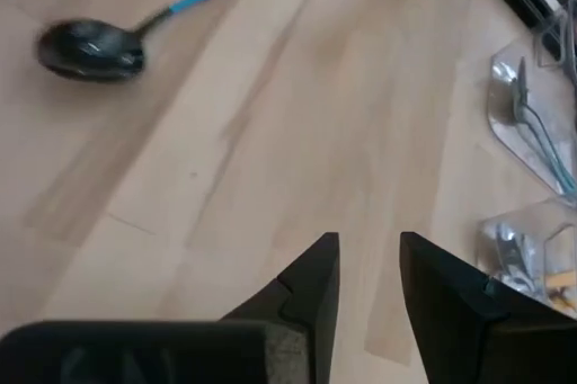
From the tips of the fingers, how far forward along the approach axis is the spoon located at (89, 51) (centimetres)? Leave out the unit.
=> 9.7
Move the end effector until it points at the spoon located at (89, 51) — how far in each direction, sideways and vertical (centimetres)? Leave out the unit. Use signs: + is right and up.
=> (-13.2, 5.4)
